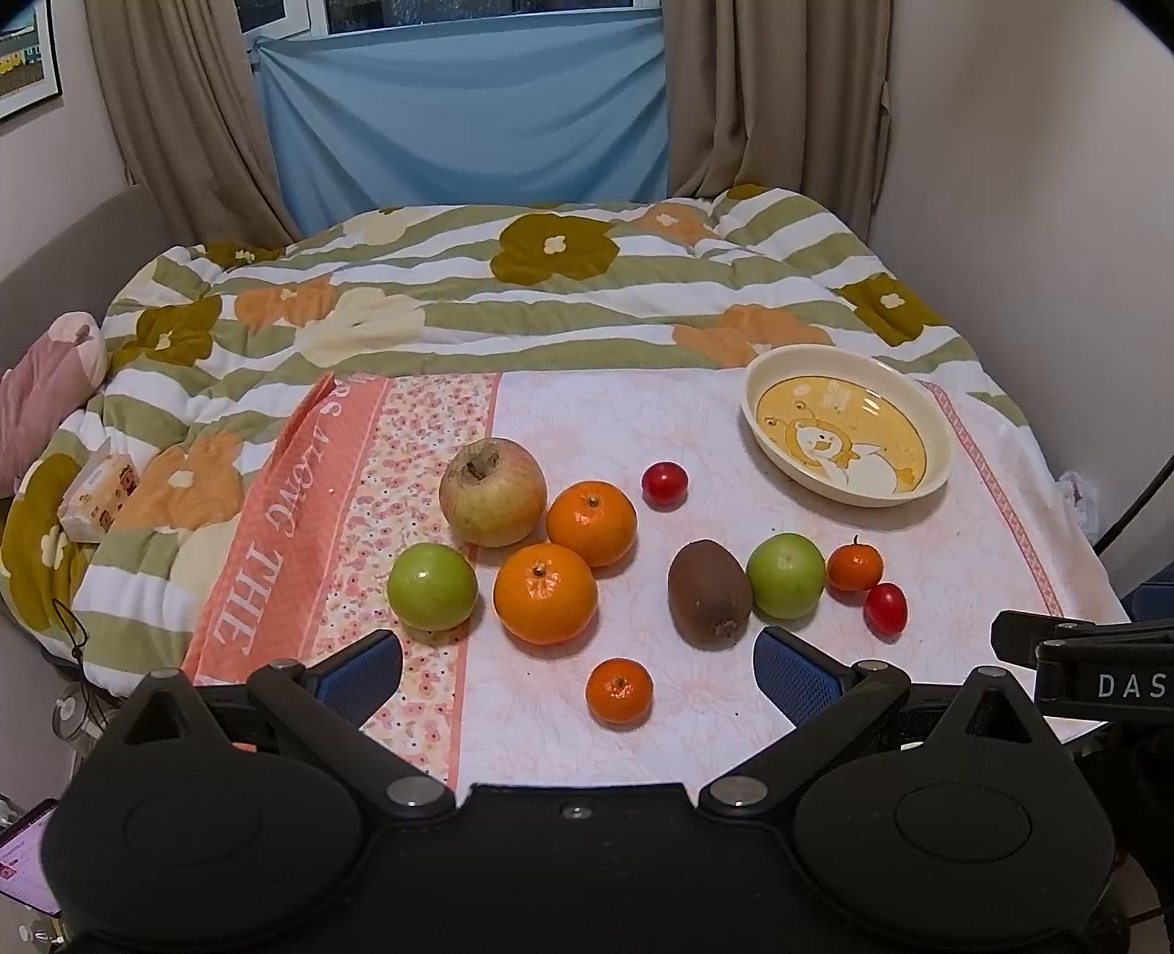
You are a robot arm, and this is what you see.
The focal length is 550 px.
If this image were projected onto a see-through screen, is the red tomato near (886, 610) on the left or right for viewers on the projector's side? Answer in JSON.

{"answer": "right"}

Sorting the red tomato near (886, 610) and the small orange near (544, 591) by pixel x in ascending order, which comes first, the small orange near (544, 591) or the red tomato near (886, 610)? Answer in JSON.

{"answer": "the small orange"}

